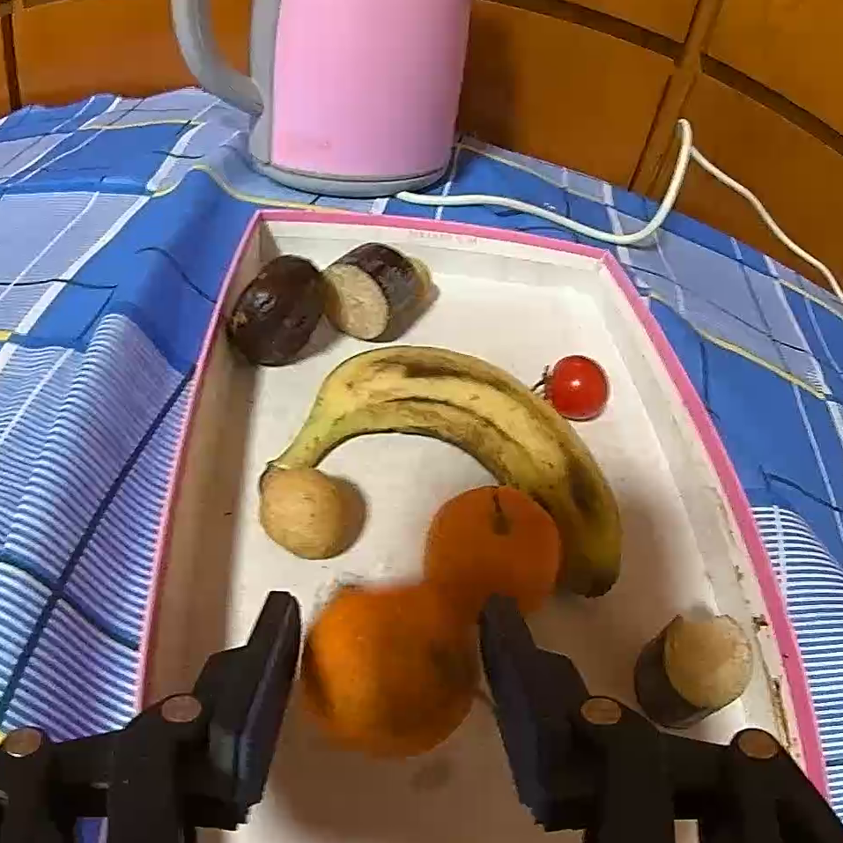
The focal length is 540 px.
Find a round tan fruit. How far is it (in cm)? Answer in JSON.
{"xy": [309, 513], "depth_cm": 15.0}
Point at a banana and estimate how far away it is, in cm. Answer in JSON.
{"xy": [481, 423], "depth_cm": 18.0}
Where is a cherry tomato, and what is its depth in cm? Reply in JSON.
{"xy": [578, 388], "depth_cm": 20.4}
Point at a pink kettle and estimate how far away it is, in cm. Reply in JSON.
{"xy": [362, 18], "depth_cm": 22.7}
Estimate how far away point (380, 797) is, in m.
0.123
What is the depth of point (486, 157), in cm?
38.7
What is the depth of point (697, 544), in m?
0.184
